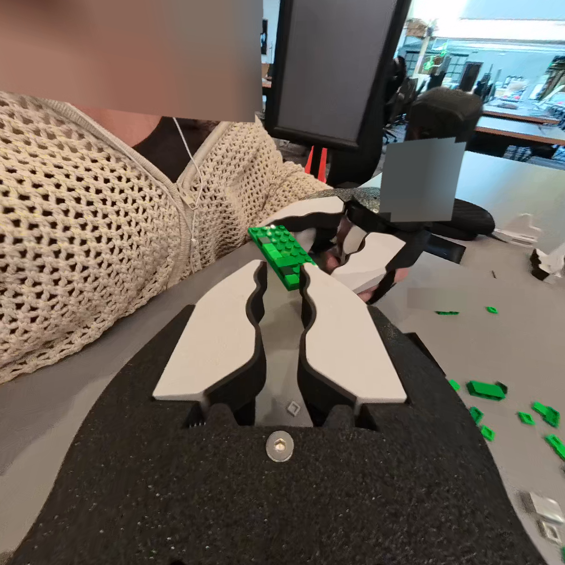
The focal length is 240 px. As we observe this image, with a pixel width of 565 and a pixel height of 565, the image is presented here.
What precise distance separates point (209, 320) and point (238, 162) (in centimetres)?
27.7

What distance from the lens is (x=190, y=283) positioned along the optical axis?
0.918 feet

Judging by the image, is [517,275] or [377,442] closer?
[377,442]

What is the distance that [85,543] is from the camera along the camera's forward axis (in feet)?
0.12

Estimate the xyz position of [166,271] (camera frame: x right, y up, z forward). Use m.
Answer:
(-0.123, 0.012, 0.253)

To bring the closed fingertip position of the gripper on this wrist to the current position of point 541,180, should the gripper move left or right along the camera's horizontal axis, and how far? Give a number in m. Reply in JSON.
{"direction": "right", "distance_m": 0.947}

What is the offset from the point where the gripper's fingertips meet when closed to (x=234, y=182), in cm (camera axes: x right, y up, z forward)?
(-6.3, 12.1, 16.6)

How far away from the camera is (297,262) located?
165 millimetres

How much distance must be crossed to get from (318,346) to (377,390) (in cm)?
2.1

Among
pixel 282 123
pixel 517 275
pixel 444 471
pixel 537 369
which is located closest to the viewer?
pixel 444 471

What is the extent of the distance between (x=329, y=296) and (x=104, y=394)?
3.15 inches

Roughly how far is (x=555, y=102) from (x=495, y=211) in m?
5.43

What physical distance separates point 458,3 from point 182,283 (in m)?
6.11

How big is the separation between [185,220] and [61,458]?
0.20 metres

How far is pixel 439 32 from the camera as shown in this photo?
3.87 meters

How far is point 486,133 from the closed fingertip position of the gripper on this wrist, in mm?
2812

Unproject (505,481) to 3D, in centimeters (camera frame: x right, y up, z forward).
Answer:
(15.3, -13.6, 16.2)

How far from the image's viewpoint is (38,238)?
0.476ft

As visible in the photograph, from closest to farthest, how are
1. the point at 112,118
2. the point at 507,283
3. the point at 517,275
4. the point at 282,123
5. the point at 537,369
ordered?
1. the point at 112,118
2. the point at 537,369
3. the point at 507,283
4. the point at 517,275
5. the point at 282,123

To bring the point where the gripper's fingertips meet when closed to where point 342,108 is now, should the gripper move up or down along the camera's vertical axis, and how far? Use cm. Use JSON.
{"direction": "up", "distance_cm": 38.8}

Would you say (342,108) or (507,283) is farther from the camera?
(342,108)

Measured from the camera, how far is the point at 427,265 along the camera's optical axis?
1.142 feet

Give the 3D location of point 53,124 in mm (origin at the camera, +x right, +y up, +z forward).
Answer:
(-154, 106, 159)

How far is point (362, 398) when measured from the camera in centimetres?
6.2

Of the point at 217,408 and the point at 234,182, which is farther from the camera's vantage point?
the point at 234,182

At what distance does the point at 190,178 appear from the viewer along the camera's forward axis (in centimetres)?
24.2

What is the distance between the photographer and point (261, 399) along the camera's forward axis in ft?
0.62
